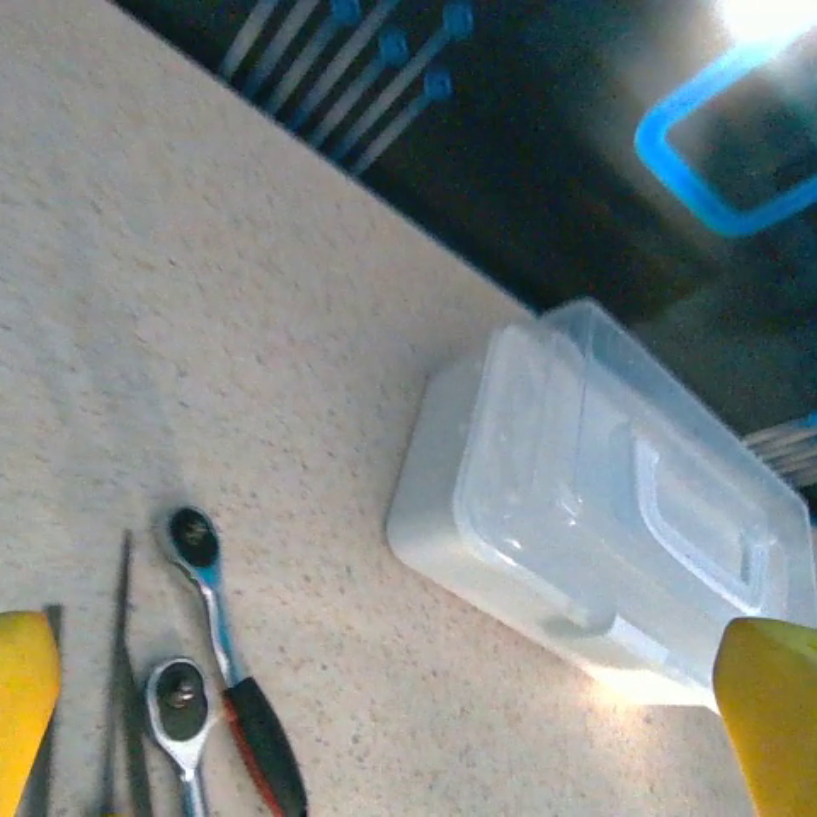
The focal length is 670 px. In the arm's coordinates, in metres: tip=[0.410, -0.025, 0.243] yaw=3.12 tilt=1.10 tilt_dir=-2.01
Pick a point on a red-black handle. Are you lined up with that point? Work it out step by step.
Red-black handle: at (266, 744)
Spot straight below the gripper: (22, 708)
Error right in the image ≈ 0.098 m
Error up in the image ≈ -0.011 m
Image right, in the arm's axes = (cos(yaw), sin(yaw)) = (cos(3.12), sin(3.12)) = (-1.000, 0.022)
Image up, in the arm's axes = (-sin(yaw), cos(yaw)) = (-0.022, -1.000)
Move = error right × image right + error up × image up = 0.098 × (-1.000, 0.022) + (-0.011) × (-0.022, -1.000) = (-0.098, 0.013) m
Target = tip + move = (0.410, -0.025) + (-0.098, 0.013) = (0.312, -0.012) m
Distance to move = √((-0.098)² + 0.013²) = 0.099 m
Lined up (within 0.02 m)? 0.099 ≥ 0.02, so no
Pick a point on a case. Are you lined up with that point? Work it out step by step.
Case: at (630, 511)
Spot straight below the gripper: (22, 708)
Error right in the image ≈ 0.233 m
Error up in the image ≈ 0.096 m
Image right, in the arm's axes = (cos(yaw), sin(yaw)) = (cos(3.12), sin(3.12)) = (-1.000, 0.022)
Image up, in the arm's axes = (-sin(yaw), cos(yaw)) = (-0.022, -1.000)
Move = error right × image right + error up × image up = 0.233 × (-1.000, 0.022) + 0.096 × (-0.022, -1.000) = (-0.235, -0.091) m
Target = tip + move = (0.410, -0.025) + (-0.235, -0.091) = (0.175, -0.116) m
Distance to move = √((-0.235)² + (-0.091)²) = 0.252 m
Lined up (within 0.02 m)? 0.252 ≥ 0.02, so no
